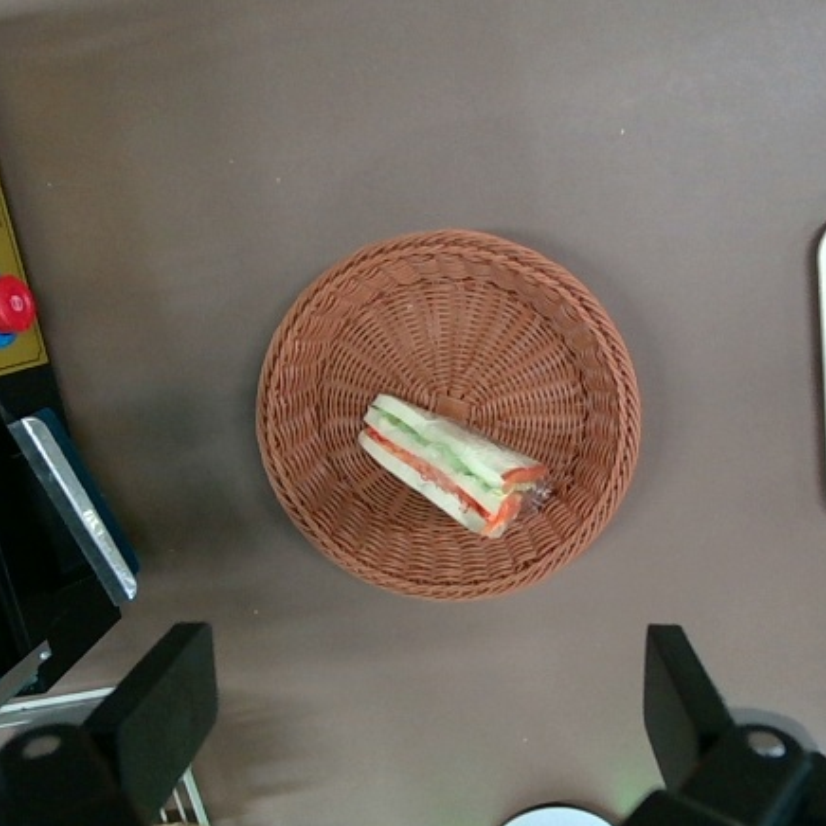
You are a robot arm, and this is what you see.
If told to leave out the narrower object, which of the round brown wicker basket located at <353, 353> or the sandwich located at <449, 465> would you keep? the round brown wicker basket
Scanned at equal distance, which of the sandwich located at <449, 465> or the round brown wicker basket located at <353, 353> would fill more pixels of a time-of-flight sensor's image? the round brown wicker basket
